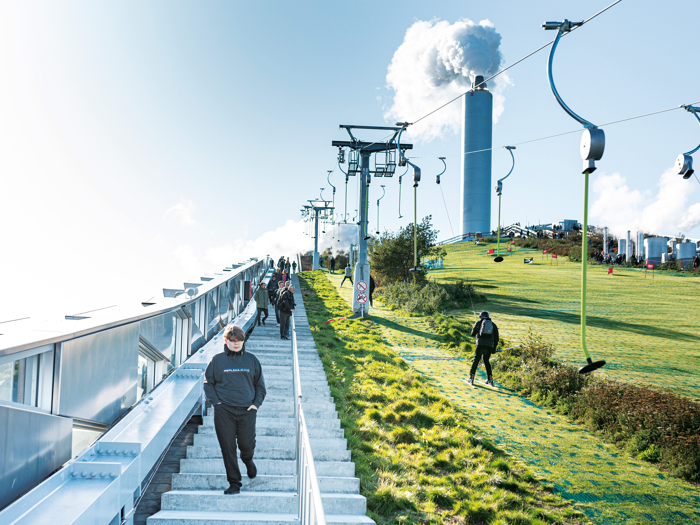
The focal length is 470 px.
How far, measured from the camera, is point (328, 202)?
162ft

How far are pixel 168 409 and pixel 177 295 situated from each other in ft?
7.54

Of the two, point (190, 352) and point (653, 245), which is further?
point (653, 245)

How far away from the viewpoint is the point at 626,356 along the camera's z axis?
13860 mm

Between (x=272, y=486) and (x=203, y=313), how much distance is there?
4.22 meters

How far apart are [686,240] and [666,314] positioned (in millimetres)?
32745

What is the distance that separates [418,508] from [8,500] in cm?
455

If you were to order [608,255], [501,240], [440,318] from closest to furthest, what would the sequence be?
[440,318]
[608,255]
[501,240]

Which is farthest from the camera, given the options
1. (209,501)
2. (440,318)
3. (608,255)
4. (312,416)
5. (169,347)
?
(608,255)

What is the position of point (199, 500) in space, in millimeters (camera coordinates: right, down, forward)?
(-1583, 2495, 4927)

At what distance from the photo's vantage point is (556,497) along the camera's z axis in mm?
6630

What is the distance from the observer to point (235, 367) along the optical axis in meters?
4.98

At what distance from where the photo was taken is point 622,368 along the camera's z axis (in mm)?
12500

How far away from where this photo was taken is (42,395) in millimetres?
3458

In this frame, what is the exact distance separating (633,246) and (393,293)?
38.2m

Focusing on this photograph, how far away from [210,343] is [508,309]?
16.0 meters

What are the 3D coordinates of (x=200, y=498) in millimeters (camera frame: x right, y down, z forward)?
(-1572, 2473, 4927)

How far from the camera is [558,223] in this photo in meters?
77.0

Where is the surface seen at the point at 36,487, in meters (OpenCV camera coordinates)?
(-2.21, 1.58, 3.29)

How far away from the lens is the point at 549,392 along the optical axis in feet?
35.7

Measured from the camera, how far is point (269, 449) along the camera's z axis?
20.4 feet

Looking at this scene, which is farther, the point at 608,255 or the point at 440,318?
the point at 608,255

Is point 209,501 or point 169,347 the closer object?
point 209,501
